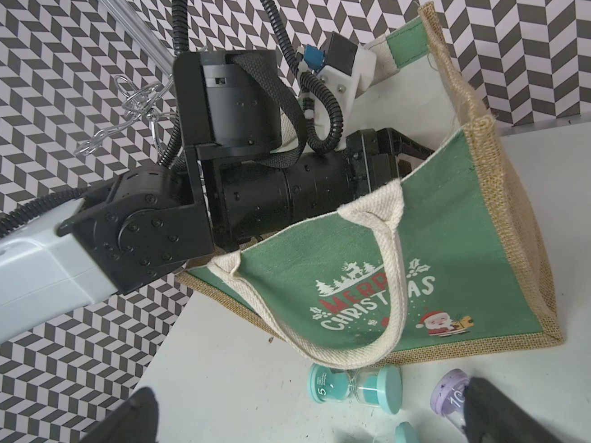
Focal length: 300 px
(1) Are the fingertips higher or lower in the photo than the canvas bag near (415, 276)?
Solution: lower
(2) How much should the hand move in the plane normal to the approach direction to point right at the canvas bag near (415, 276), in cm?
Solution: 9.5 cm right, 5.1 cm down
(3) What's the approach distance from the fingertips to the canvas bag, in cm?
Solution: 14.0 cm
